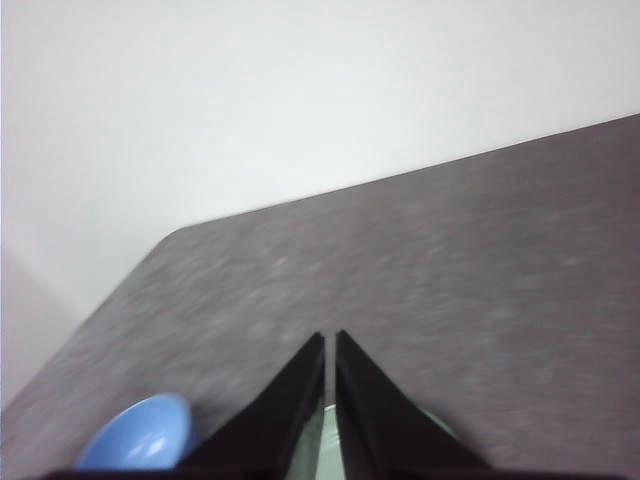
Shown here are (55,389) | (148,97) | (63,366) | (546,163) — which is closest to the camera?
(546,163)

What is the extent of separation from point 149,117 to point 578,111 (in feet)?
2.32

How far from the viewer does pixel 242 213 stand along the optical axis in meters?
0.94

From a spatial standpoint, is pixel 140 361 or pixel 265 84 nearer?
pixel 140 361

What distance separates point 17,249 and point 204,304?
0.91 meters

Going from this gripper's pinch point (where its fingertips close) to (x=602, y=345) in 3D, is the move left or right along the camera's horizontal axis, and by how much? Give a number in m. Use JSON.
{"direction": "right", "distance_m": 0.218}

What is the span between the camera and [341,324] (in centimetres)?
52.5

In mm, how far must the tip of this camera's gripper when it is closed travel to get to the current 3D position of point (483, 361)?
319

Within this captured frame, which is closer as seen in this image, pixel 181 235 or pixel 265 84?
pixel 265 84

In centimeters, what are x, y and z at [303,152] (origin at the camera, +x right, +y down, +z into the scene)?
(-4.3, -15.1, 78.8)

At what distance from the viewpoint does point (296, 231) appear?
768 millimetres

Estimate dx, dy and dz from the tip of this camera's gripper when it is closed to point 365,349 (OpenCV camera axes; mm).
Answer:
(39, 87, 353)

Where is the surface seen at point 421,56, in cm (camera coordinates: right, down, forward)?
(12.8, -25.0, 62.0)

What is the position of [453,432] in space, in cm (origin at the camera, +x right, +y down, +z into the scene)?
(10.0, 15.5, 36.1)

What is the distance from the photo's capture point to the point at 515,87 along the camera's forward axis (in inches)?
24.05

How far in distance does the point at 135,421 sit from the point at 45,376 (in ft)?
1.22

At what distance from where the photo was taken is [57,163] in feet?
3.29

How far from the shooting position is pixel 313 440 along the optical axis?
0.10m

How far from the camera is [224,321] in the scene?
643 mm

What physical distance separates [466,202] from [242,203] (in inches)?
18.61

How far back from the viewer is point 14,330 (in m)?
1.23

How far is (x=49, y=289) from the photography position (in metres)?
1.31

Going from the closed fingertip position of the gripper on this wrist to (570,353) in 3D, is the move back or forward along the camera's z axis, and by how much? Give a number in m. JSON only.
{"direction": "forward", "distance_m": 0.247}

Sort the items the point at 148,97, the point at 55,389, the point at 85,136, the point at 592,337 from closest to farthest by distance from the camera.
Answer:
the point at 592,337 < the point at 55,389 < the point at 148,97 < the point at 85,136

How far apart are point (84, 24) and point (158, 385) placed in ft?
1.97

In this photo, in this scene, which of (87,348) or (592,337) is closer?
(592,337)

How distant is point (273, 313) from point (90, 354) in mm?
360
